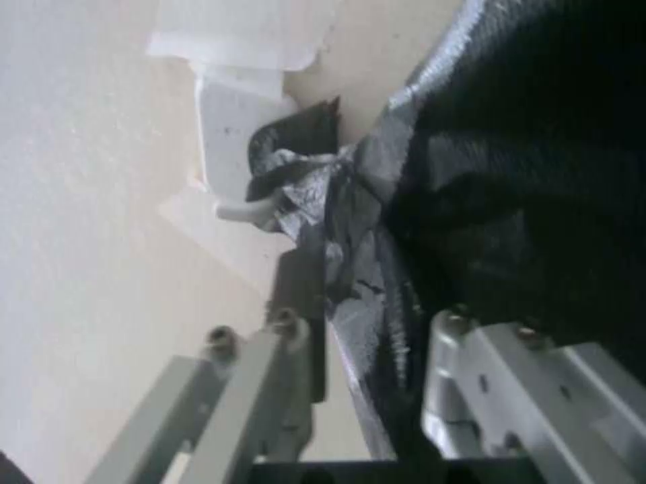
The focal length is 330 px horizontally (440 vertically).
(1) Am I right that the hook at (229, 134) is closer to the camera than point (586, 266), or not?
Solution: nope
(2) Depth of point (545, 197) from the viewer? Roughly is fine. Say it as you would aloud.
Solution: nine centimetres
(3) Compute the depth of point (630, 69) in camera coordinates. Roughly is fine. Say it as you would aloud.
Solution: eight centimetres
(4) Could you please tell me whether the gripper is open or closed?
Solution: It is open.
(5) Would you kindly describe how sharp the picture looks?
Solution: The picture looks rather soft and blurry, with little fine detail.
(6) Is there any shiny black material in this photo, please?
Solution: Yes, there is shiny, crinkled black material in the photo.
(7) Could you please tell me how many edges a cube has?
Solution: A cube has twelve edges.
